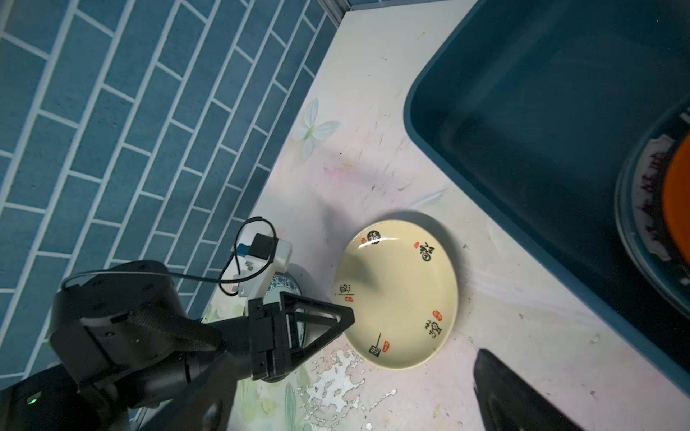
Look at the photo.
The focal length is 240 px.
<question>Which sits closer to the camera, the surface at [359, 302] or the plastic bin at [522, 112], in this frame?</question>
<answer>the plastic bin at [522, 112]</answer>
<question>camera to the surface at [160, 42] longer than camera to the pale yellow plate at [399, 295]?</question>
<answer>yep</answer>
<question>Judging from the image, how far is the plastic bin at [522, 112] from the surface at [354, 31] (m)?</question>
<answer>0.340 metres</answer>
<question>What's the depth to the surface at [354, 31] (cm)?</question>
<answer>44.1 centimetres</answer>
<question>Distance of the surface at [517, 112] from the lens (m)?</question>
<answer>0.246 metres</answer>
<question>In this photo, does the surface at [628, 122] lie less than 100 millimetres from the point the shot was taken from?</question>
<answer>nope</answer>
